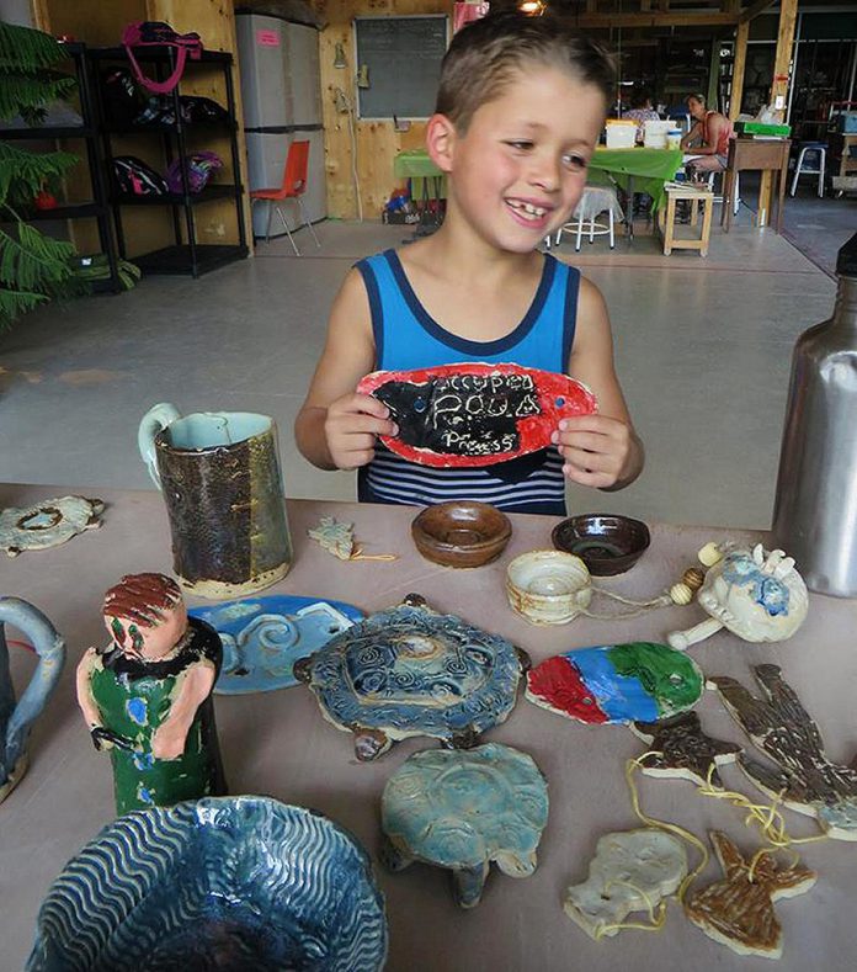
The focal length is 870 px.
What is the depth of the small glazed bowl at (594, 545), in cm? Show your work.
Endpoints: (551, 542), (650, 542)
Real size ≈ 11.2 cm
Size in pixels = 650 - 551 = 99 px
Depth = focal length · real size / size in pixels = 870 · 11.2 / 99 = 98.4 cm
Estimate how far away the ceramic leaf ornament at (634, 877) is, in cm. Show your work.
Endpoints: (568, 889), (679, 888)
Real size ≈ 6.8 cm
Size in pixels = √((679 - 568)² + (889 - 888)²) = 111 px
Depth = focal length · real size / size in pixels = 870 · 6.8 / 111 = 53.3 cm
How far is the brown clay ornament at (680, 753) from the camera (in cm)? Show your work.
Endpoints: (632, 730), (741, 750)
Real size ≈ 8.2 cm
Size in pixels = √((741 - 632)² + (750 - 730)²) = 111 px
Depth = focal length · real size / size in pixels = 870 · 8.2 / 111 = 64.3 cm
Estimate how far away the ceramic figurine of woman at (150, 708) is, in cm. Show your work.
Endpoints: (147, 572), (151, 808)
Real size ≈ 14.5 cm
Size in pixels = √((151 - 147)² + (808 - 572)²) = 236 px
Depth = focal length · real size / size in pixels = 870 · 14.5 / 236 = 53.5 cm
